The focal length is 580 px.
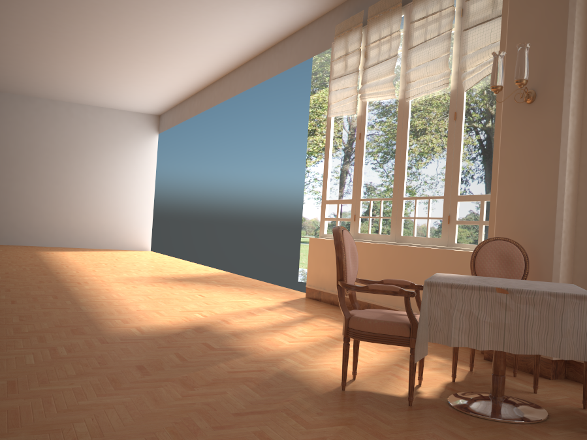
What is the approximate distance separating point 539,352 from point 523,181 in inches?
70.5

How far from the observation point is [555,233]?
390cm

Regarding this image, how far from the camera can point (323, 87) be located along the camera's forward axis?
551 inches

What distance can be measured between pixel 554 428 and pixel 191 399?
1.79 meters

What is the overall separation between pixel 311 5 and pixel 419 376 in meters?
6.01

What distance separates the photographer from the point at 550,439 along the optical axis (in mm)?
2656

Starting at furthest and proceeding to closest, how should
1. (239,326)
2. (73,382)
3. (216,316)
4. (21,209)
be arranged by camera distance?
(21,209)
(216,316)
(239,326)
(73,382)

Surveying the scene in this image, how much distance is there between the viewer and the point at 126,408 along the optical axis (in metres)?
2.70

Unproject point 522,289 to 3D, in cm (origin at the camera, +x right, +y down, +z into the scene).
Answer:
(109, 33, 274)

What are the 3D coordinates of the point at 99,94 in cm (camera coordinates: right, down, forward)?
(-491, -318, 1468)

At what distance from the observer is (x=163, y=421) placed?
256cm

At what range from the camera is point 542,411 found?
305 centimetres

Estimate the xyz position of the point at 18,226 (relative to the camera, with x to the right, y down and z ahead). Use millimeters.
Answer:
(-7326, 183, 15426)

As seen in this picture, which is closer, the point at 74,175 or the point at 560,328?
the point at 560,328

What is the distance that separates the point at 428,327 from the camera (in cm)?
287

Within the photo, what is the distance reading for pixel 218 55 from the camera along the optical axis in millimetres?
10642

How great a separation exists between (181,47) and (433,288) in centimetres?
866

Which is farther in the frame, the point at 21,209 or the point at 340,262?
the point at 21,209

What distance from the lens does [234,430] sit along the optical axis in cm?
251

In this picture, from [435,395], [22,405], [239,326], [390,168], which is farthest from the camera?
[390,168]

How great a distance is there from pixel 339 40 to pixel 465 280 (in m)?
5.26

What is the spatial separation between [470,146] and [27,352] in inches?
159

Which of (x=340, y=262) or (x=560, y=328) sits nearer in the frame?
(x=560, y=328)
